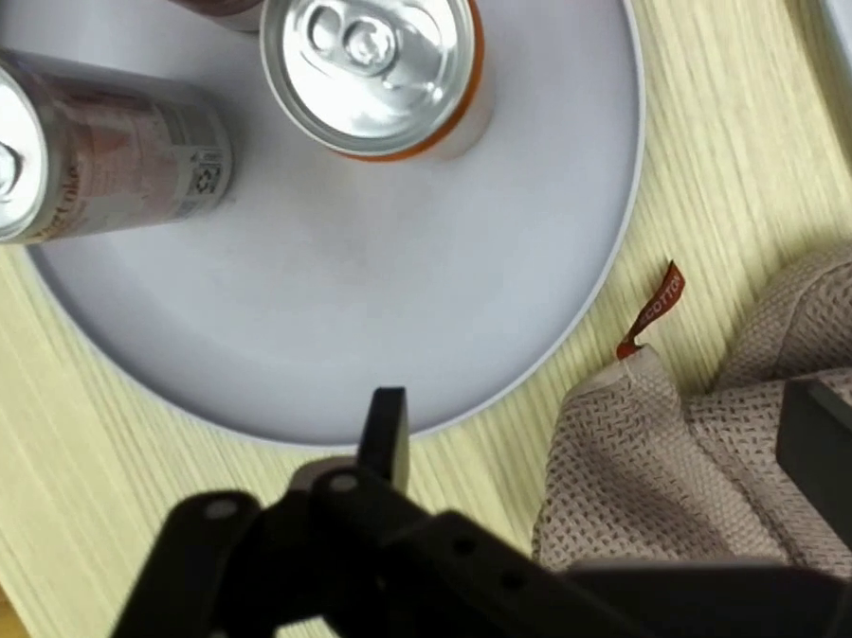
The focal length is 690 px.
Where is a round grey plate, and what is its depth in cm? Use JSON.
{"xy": [367, 275], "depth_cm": 29.3}
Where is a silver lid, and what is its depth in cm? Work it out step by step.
Location: (367, 58)
Opposite edges: (268, 78), (471, 78)
Size in the image = 471 - 268 = 203 px
Physical size ≈ 5.2 cm
Depth = focal length * physical size / size in the image = 690 * 5.2 / 203 = 17.7 cm
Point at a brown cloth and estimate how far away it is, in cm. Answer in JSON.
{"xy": [670, 490], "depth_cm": 27.0}
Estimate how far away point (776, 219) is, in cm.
27.2
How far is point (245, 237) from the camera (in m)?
0.296
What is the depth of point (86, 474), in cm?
33.8
